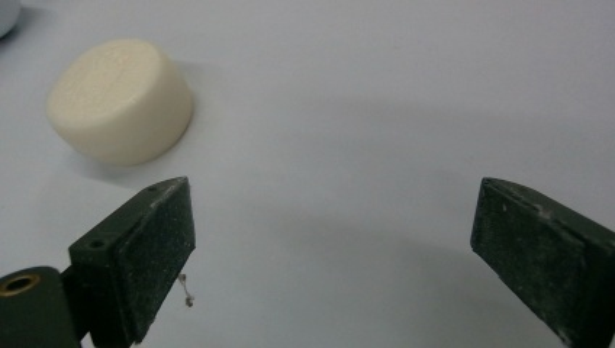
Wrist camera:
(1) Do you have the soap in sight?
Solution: Yes
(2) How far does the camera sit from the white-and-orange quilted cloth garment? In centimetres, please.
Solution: I can't find the white-and-orange quilted cloth garment in this picture.
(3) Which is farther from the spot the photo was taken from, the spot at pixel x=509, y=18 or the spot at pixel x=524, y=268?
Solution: The spot at pixel x=509, y=18
